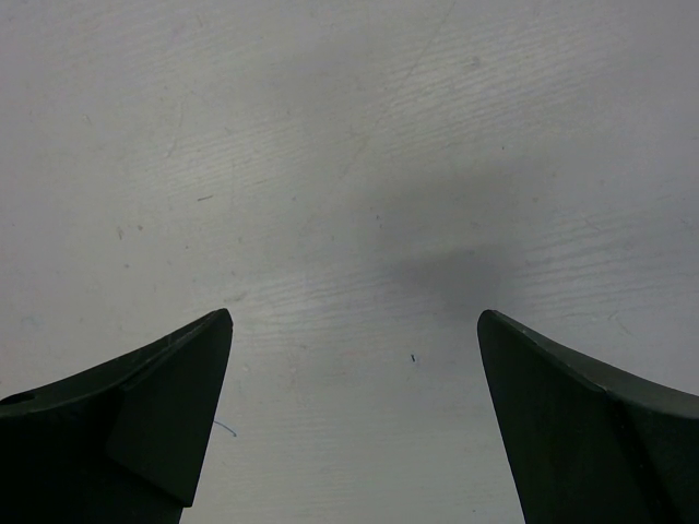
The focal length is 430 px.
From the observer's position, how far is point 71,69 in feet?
0.757

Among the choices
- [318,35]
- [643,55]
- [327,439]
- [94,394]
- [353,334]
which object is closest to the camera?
[94,394]

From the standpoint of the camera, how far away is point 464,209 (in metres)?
0.202

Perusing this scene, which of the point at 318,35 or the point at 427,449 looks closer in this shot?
the point at 318,35

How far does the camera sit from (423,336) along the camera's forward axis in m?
0.224

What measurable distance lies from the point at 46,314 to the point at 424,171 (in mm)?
262

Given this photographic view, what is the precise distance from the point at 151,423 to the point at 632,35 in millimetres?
215

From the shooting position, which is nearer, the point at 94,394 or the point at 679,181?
the point at 94,394

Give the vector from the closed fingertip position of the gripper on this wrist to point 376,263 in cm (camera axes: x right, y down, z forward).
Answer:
(1.1, -2.1, 7.0)

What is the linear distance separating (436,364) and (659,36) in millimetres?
172

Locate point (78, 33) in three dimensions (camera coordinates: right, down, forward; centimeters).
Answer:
(-14.8, -12.5, 22.4)

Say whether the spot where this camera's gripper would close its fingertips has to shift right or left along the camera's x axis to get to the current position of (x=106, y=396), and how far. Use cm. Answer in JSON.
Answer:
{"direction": "left", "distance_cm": 4.4}

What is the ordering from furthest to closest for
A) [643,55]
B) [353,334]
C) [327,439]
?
[327,439] > [353,334] > [643,55]

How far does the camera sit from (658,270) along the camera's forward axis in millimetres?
190

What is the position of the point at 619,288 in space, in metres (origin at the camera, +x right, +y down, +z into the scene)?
(0.120, 0.009, 0.196)

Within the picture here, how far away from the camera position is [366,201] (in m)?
0.212

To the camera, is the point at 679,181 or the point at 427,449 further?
the point at 427,449

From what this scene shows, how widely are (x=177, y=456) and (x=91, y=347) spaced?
219 mm

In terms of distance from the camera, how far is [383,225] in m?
0.214

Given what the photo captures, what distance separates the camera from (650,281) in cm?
19.2

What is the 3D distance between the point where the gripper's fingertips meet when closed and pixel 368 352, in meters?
0.089

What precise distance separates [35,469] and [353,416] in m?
0.200

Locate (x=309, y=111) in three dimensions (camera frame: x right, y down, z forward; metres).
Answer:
(-0.024, -0.076, 0.207)

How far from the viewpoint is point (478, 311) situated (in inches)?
8.43

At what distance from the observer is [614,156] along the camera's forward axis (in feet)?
0.598

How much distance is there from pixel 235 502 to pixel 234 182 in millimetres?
213

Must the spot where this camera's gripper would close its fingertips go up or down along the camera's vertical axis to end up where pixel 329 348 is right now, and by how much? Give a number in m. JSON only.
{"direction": "down", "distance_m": 0.027}
